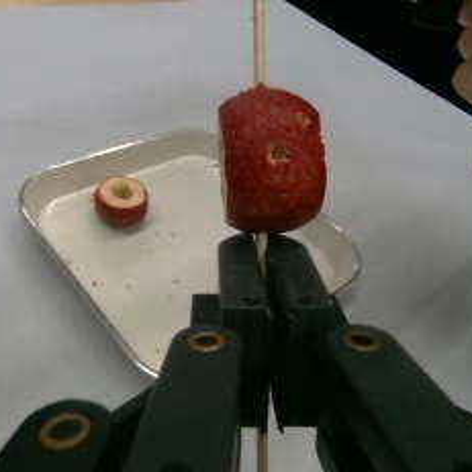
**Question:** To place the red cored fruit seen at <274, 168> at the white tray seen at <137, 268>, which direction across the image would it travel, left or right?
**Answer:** left

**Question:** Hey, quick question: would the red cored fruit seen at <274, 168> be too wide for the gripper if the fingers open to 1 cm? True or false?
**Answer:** true

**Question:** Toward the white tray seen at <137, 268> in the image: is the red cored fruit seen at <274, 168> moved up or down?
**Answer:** down

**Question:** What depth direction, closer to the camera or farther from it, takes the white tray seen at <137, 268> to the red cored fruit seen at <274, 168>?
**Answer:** closer

